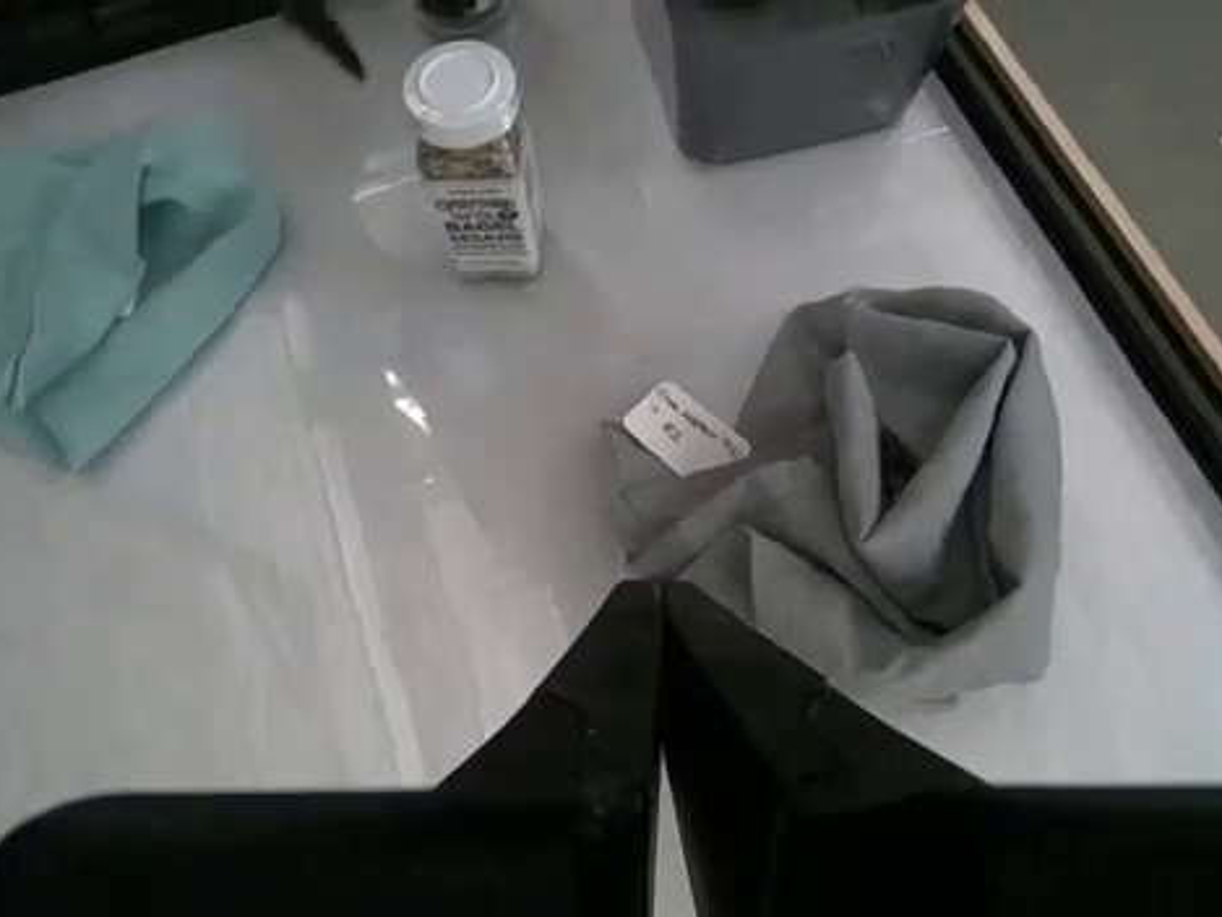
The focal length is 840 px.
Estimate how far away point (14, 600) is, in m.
0.375
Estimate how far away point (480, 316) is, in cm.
41.5
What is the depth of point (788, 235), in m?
0.420
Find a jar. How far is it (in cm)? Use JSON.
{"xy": [478, 170], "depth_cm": 34.1}
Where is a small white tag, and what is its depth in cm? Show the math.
Position in the image: (691, 441)
Edge pixels: (644, 401), (720, 464)
Apparent span = sqrt((720 - 644)^2 + (464 - 401)^2) = 99 px
True span: about 4.3 cm
Distance = focal length * true span / apparent span = 840 * 4.3 / 99 = 36.5 cm
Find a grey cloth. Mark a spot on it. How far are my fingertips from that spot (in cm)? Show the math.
Where the fingertips would meet: at (665, 614), depth: about 10.9 cm
Grey cloth: at (871, 537), depth: about 28.4 cm
Ahead = object depth - fingertip depth = 28.4 - 10.9 = 17.5 cm
Right of the fingertips: about 8.6 cm
Down from the fingertips: about 0.4 cm
Straight-line distance = sqrt(ahead^2 + right^2 + down^2) = sqrt(17.5^2 + 8.6^2 + 0.4^2) = 19.5 cm
